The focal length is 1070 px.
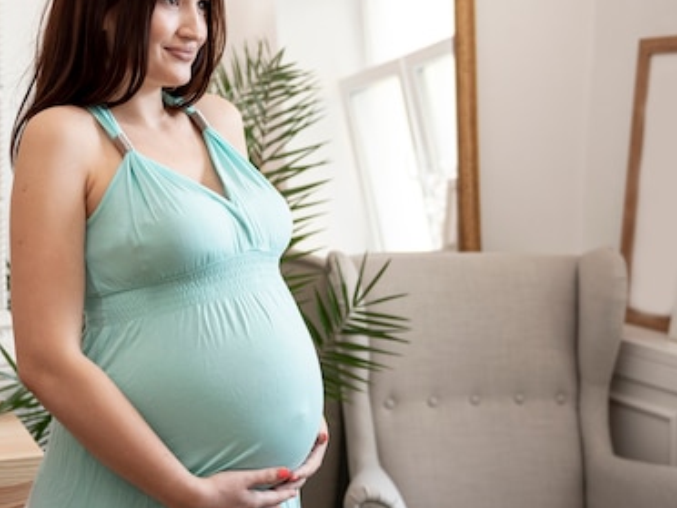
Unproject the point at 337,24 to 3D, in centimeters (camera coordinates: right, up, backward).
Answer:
(0, 64, -295)

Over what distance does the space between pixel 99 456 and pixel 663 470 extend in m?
1.54

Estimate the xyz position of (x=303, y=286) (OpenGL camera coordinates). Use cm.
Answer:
(-9, -9, -286)

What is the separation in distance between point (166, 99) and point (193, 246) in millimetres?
331

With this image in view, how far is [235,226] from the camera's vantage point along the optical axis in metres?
1.42

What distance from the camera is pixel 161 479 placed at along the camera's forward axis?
1.30 metres

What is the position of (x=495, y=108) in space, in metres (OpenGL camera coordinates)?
(0.47, 0.44, -3.20)

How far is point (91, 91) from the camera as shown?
1399mm

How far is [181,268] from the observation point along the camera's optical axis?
136 centimetres

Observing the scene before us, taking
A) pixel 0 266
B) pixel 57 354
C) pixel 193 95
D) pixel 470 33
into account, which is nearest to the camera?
pixel 57 354

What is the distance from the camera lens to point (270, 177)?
279 cm

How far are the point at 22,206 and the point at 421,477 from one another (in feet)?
5.06

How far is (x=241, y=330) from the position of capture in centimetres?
139

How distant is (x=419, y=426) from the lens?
2.65 metres

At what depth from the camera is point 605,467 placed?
261 cm

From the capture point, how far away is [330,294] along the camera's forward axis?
8.71 feet

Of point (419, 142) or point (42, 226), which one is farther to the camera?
point (419, 142)

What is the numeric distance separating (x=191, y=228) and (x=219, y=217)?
0.19 ft

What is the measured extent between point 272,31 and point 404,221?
671 mm

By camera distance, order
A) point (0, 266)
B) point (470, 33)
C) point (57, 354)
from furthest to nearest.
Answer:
point (470, 33) > point (0, 266) > point (57, 354)

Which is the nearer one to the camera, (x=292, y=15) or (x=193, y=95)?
(x=193, y=95)

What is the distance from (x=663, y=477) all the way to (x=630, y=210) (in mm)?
915

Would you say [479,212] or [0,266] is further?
[479,212]
